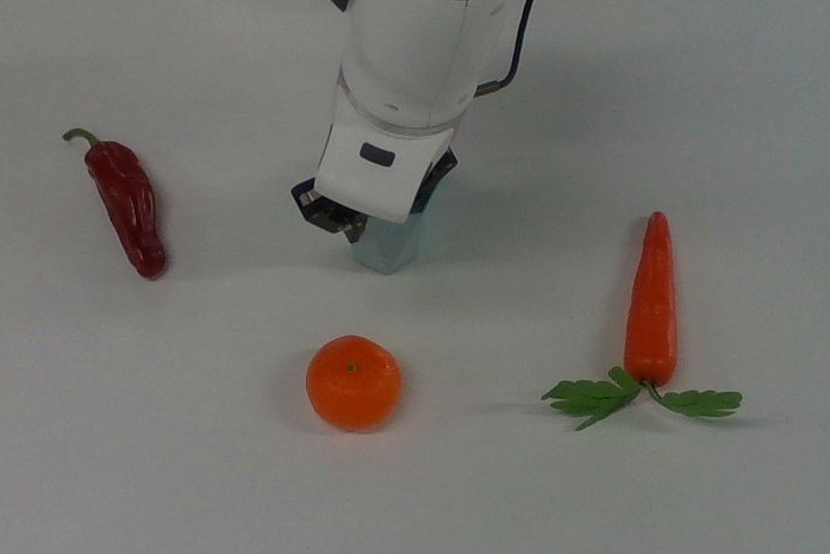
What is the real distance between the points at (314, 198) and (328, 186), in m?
0.116
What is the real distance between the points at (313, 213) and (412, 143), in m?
0.138
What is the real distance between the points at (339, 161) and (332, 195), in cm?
2.2
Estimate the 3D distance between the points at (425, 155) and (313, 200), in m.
0.138
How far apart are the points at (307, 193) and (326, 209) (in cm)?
1.9
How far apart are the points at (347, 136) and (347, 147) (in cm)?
0.7
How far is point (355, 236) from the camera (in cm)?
86.0
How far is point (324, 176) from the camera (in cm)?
66.0
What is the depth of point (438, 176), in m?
0.822
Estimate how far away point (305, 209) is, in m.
0.777
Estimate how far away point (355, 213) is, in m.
0.814
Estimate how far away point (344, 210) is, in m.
0.829
